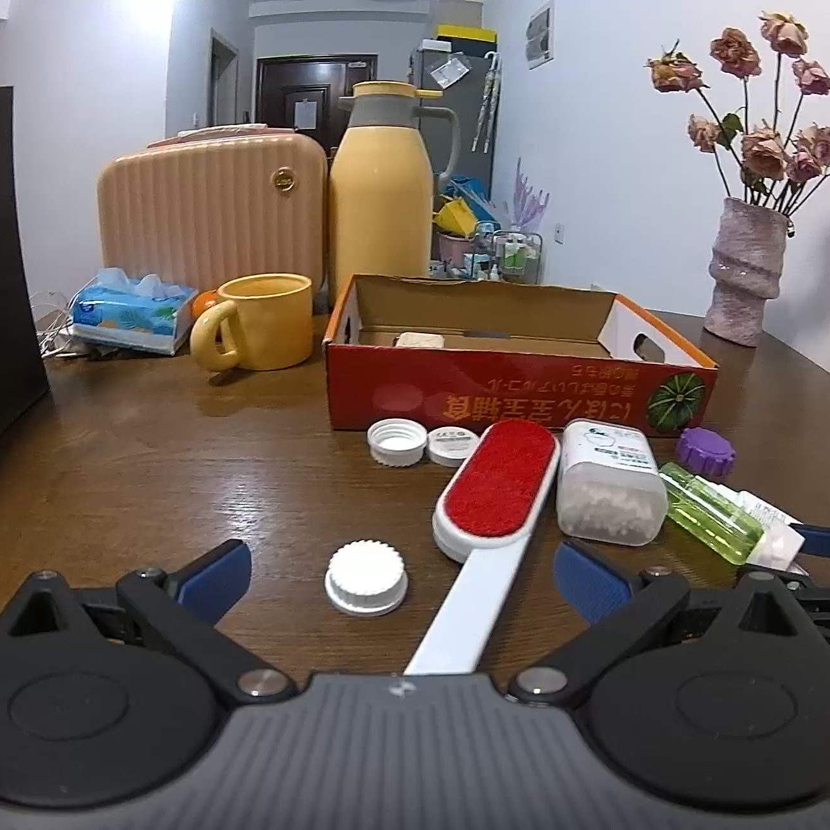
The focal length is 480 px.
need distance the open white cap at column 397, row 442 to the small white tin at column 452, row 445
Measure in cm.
Looks like 4.1 cm.
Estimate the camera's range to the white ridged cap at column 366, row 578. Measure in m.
It's 0.222 m away.
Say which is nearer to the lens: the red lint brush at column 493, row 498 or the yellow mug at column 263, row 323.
Going with the red lint brush.
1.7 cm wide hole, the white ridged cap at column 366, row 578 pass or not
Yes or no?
no
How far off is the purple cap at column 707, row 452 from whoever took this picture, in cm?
That's 32.9 cm.
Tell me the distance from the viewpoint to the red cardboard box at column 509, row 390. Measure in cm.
About 34.7 cm from the camera.
